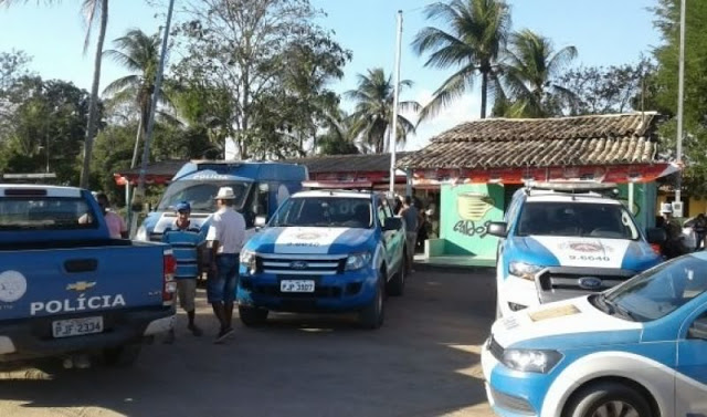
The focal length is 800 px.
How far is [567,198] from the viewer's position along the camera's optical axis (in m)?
10.3

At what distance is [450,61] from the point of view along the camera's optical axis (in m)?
35.2

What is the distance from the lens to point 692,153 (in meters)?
25.3

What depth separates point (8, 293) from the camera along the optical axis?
6023 mm

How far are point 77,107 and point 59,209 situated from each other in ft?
207

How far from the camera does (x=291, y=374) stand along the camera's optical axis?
7.93 m

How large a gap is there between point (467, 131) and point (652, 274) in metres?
17.3

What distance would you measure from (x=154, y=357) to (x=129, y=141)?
137 ft

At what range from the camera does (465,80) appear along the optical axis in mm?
35344

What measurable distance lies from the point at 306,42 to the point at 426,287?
11.4m

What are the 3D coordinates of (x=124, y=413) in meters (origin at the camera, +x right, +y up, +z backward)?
(-1.85, -1.65, -6.48)

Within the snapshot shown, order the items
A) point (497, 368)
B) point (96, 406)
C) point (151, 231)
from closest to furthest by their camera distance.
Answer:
point (497, 368)
point (96, 406)
point (151, 231)

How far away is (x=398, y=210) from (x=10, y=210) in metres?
11.4

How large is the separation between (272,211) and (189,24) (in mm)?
11721

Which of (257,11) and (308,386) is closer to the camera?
(308,386)

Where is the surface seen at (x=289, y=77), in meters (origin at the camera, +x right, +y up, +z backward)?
(-1.91, 3.93, -24.19)

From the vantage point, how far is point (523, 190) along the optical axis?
11523 millimetres

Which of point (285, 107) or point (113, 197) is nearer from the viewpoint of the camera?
point (285, 107)

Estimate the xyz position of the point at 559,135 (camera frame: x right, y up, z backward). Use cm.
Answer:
(547, 193, -2130)

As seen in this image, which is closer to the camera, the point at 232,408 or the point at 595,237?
the point at 232,408

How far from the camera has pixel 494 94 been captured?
121ft

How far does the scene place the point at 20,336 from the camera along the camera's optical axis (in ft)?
20.0

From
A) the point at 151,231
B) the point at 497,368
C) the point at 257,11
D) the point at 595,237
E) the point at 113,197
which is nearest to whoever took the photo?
the point at 497,368
